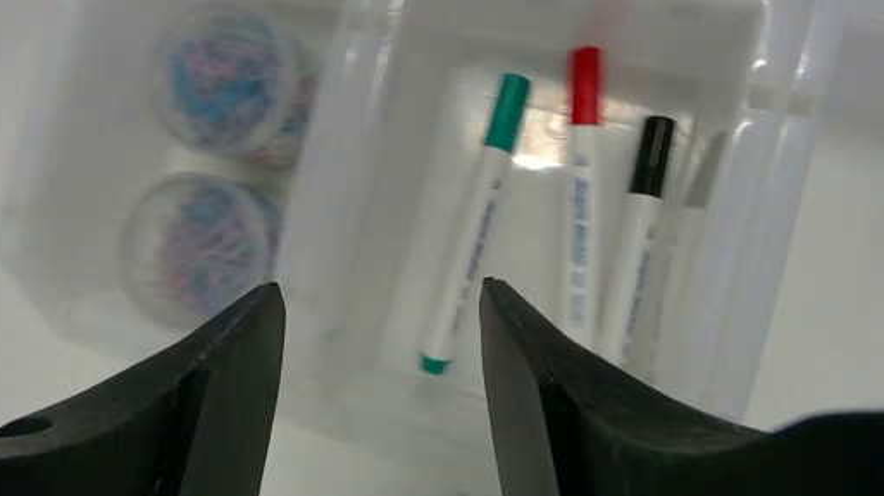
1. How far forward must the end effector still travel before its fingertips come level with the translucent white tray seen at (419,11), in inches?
4.4 in
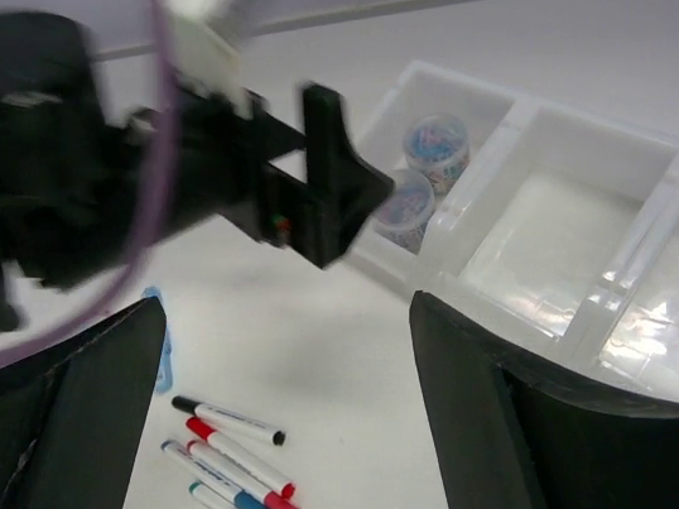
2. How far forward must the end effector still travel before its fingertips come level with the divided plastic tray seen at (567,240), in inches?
7.3 in
